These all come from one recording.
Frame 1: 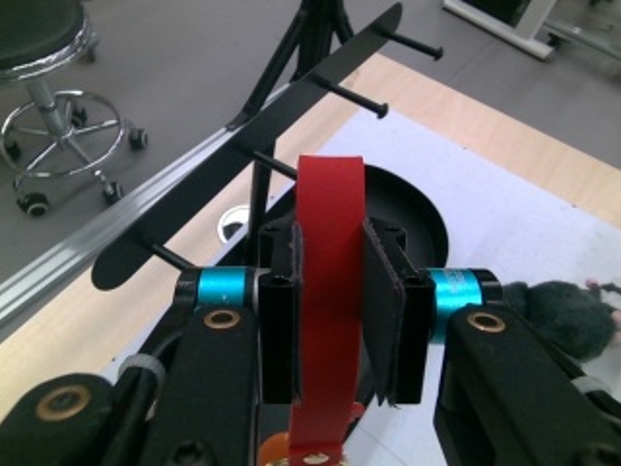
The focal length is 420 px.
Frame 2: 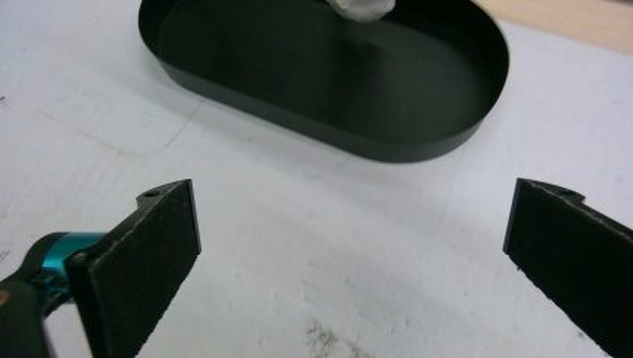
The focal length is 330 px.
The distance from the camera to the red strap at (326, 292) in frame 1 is 10.4 centimetres.
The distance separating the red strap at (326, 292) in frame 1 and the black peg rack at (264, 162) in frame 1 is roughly 10.7 centimetres.
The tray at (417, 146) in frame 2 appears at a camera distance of 20.7 centimetres.
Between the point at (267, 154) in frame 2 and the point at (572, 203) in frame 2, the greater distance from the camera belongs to the point at (267, 154) in frame 2.
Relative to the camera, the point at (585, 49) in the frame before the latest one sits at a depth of 190.4 centimetres.
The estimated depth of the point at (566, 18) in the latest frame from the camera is 28.9 centimetres.
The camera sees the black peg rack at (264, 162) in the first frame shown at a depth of 19.6 centimetres.
